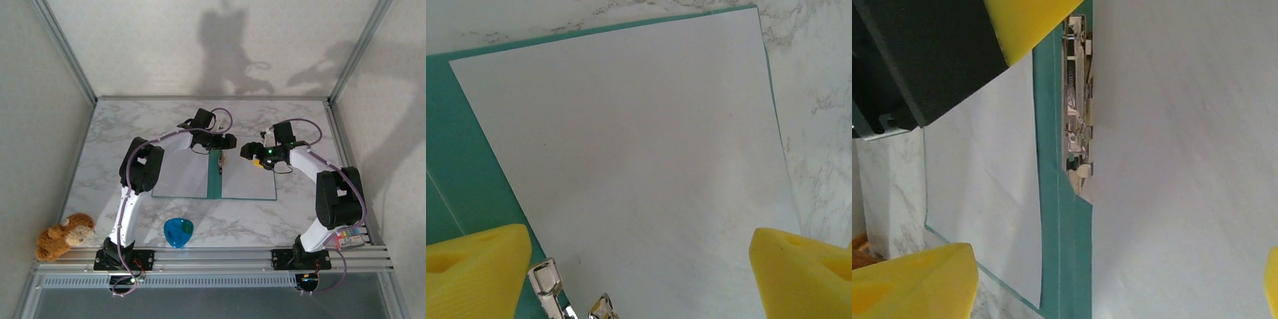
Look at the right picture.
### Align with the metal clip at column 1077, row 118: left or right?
Left, no doubt.

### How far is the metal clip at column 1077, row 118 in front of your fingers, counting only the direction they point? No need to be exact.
12 centimeters along the approach axis.

